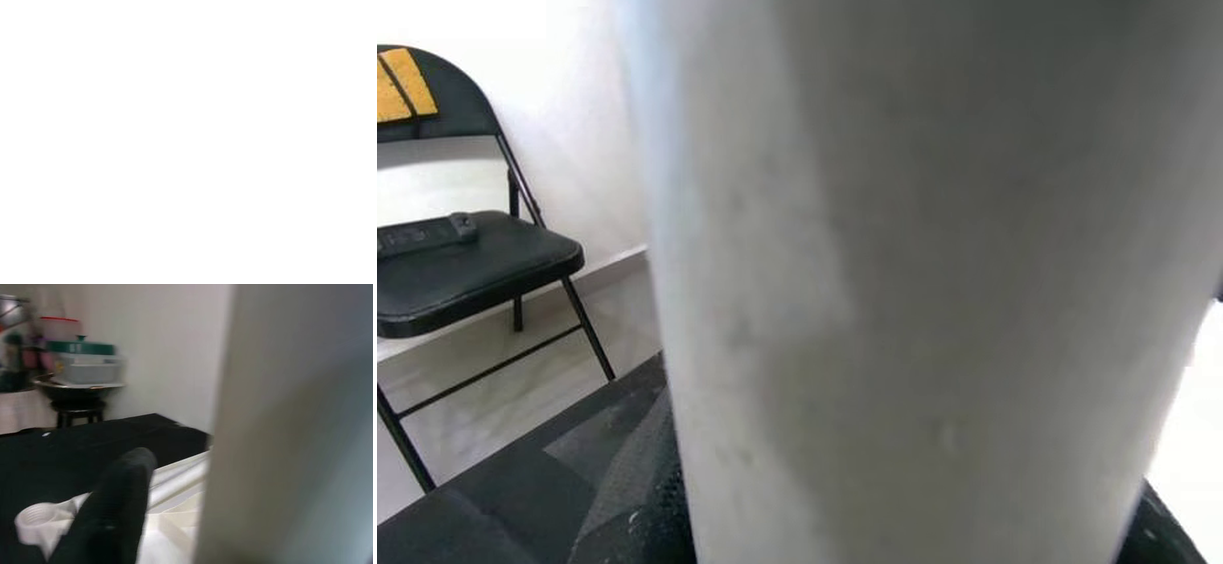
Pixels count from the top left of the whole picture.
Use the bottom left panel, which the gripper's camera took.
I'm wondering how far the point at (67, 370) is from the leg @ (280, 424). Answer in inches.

It's about 35.9 in.

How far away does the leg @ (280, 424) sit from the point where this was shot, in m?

Its depth is about 0.090 m.

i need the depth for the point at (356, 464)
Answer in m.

It's 0.085 m away.

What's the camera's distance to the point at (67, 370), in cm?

85.0 cm or so.

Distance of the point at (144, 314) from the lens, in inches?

Around 33.9 in.

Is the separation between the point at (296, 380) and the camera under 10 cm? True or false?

True.

